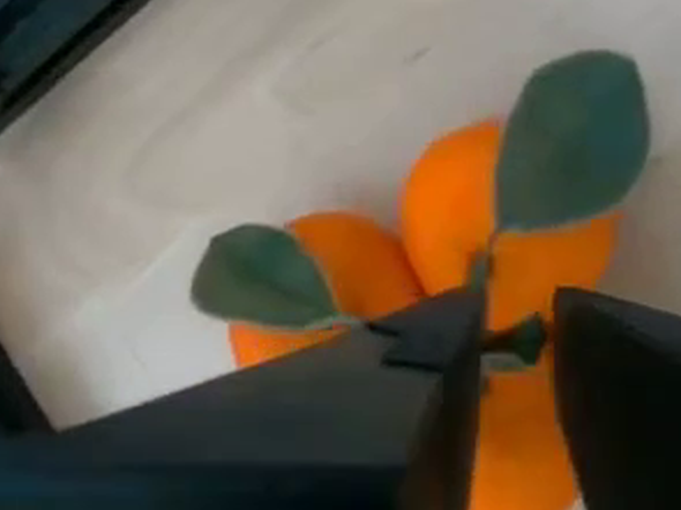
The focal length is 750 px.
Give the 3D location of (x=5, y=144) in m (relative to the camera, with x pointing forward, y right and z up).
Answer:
(0.221, -0.092, 0.032)

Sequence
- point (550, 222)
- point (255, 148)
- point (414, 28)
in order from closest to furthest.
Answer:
point (550, 222), point (414, 28), point (255, 148)

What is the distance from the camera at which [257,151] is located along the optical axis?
18.7cm

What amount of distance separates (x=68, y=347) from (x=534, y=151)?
0.516 feet

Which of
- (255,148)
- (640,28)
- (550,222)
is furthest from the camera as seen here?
(255,148)

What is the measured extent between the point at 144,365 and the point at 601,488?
0.157 metres

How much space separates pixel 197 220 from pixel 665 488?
15.3 centimetres

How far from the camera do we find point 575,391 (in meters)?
0.089

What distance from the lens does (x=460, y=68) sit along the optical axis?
0.529 feet

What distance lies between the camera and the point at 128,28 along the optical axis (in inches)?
7.75

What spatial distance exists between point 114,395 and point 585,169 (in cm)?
15.4

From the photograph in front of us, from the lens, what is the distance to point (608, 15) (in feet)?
0.478

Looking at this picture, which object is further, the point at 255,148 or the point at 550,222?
the point at 255,148

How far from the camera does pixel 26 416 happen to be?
9.07 inches

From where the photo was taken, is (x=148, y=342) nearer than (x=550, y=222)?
No

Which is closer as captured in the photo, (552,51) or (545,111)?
(545,111)

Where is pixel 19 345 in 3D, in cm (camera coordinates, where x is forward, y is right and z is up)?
(23.3, -9.1, -2.5)

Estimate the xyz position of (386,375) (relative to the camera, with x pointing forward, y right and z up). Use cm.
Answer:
(6.5, 0.4, -1.0)

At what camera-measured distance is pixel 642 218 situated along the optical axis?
0.496ft

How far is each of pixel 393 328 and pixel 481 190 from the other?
5.0 centimetres

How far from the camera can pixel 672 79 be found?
143 millimetres

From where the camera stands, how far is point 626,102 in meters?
0.125

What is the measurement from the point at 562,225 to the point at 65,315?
15.5cm
